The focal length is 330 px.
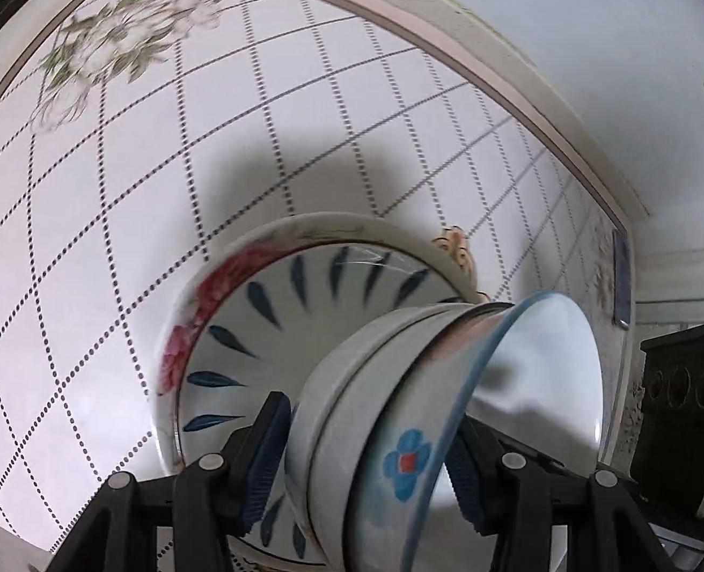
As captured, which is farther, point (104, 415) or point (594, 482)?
point (104, 415)

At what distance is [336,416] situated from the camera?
8.5cm

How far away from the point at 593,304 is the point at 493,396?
0.33 metres

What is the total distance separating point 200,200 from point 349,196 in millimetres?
95

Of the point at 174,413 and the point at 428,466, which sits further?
the point at 174,413

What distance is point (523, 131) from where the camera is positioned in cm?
31.6

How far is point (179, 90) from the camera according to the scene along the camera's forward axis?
0.17 metres

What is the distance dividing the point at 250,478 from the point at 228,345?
0.08 m

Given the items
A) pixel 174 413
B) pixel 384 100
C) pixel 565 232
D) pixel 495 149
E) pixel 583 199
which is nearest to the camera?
pixel 174 413

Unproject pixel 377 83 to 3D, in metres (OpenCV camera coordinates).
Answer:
(0.020, -0.168, 0.236)

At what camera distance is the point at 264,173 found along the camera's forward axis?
0.629ft

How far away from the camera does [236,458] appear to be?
0.249 feet

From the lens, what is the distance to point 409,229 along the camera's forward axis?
231 mm

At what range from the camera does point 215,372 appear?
13.9 cm

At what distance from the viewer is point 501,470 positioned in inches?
2.66

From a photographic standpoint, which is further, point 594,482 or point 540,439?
point 540,439

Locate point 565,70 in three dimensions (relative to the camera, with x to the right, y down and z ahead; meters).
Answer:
(0.252, -0.267, 0.270)

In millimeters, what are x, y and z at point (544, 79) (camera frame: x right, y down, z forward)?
(231, -260, 295)

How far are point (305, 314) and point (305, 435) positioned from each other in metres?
0.09

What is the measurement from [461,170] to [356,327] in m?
0.17

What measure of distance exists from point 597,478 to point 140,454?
210mm

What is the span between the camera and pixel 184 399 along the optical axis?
4.82 inches

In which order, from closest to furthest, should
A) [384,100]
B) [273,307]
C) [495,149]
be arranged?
[273,307] < [384,100] < [495,149]
